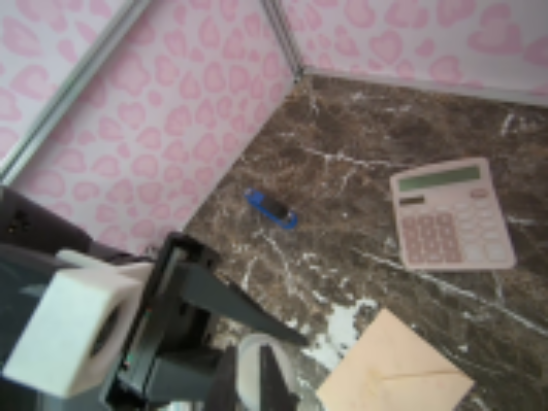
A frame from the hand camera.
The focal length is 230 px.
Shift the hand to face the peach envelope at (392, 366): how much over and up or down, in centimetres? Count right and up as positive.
(20, -24)
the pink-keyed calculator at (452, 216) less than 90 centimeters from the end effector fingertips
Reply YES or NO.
YES.
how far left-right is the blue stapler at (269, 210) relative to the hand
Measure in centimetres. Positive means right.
5
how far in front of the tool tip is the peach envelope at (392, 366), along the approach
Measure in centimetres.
13
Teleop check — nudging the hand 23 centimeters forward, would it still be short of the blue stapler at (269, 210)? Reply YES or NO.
YES.
